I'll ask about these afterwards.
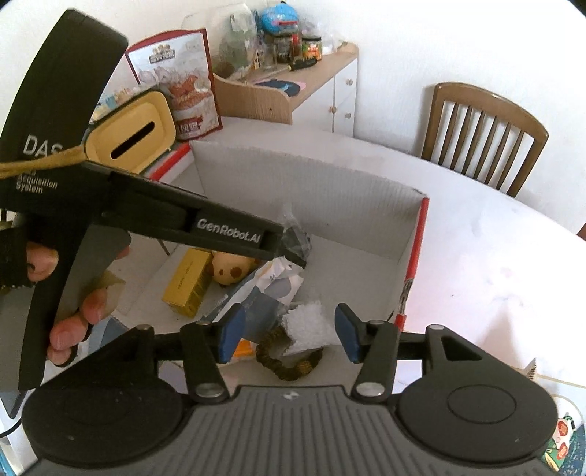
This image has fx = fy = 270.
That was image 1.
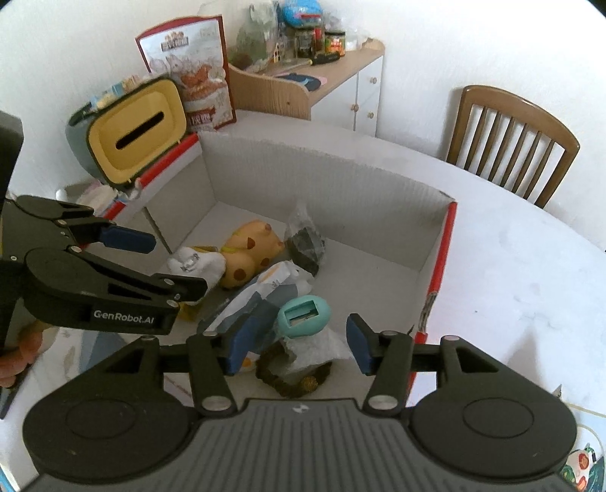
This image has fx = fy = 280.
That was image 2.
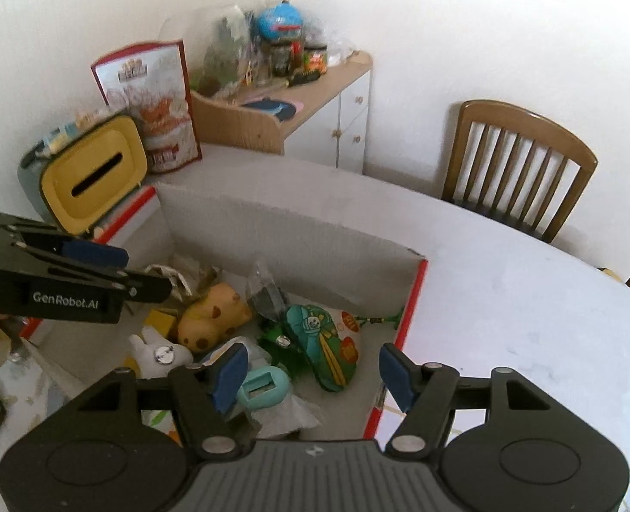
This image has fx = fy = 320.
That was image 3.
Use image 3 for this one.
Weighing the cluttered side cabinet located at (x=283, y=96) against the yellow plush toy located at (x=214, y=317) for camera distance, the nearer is the yellow plush toy.
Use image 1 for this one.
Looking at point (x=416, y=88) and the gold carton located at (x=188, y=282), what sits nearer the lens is the gold carton located at (x=188, y=282).
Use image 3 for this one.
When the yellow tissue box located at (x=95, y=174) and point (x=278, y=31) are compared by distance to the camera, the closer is the yellow tissue box located at (x=95, y=174).
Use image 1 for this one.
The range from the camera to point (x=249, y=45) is 25 inches.
